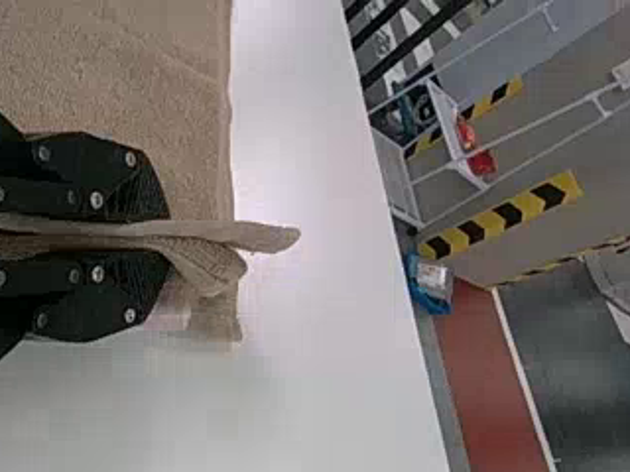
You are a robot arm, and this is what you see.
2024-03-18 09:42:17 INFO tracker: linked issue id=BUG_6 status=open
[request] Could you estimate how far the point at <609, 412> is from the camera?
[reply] 3.58 m
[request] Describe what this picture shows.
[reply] A black gripper pinches the edge of a beige cloth on a white table, with a floor, railings and yellow and black striped markings beyond it.
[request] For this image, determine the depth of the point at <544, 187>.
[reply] 1.87 m
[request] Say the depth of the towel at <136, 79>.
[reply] 0.27 m
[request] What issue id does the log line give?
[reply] The issue id in the log line is BUG_6.
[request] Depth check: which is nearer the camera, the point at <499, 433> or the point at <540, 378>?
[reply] the point at <499, 433>
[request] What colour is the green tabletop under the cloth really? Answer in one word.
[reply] White
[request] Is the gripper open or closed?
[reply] Closed on some fabric
